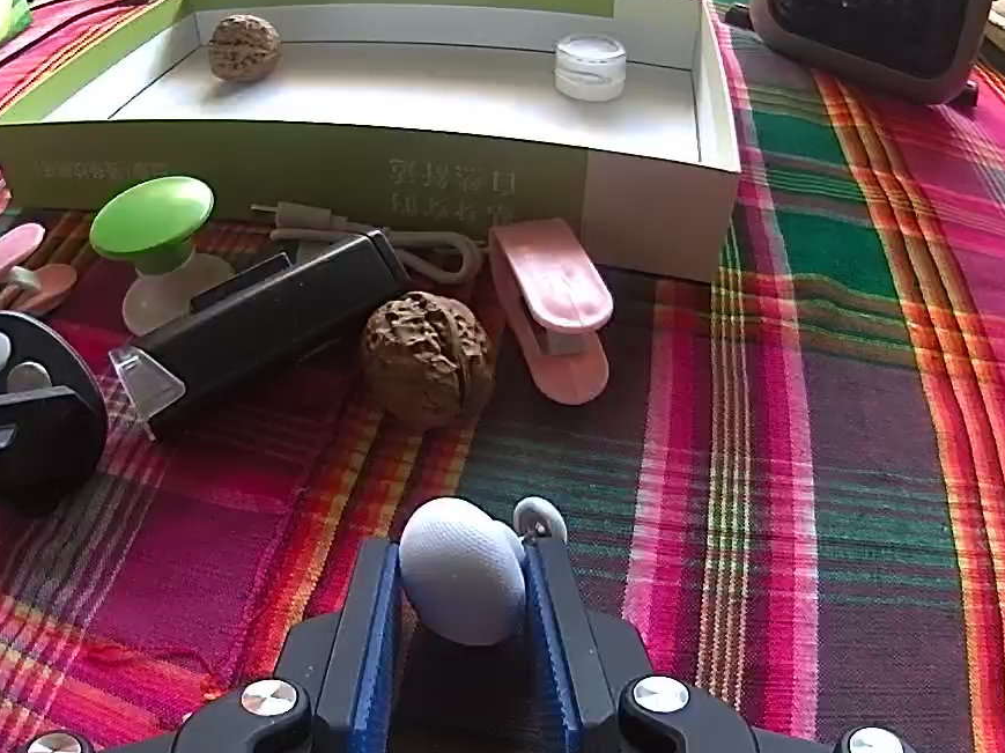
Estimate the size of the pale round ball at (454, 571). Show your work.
Physical size ≈ 2.0 cm
Opposite edges: (399, 571), (523, 571)
Size in the image = 523 - 399 = 124 px
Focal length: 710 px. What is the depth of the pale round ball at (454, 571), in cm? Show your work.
Distance = focal length × physical size / size in the image = 710 × 2.0 / 124 = 11.5 cm
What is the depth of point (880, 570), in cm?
12.5
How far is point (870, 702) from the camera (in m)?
0.107
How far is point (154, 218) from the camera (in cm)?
16.2
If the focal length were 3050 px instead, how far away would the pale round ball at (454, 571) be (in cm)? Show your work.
Distance = focal length × physical size / size in the image = 3050 × 2.0 / 124 = 49.2 cm
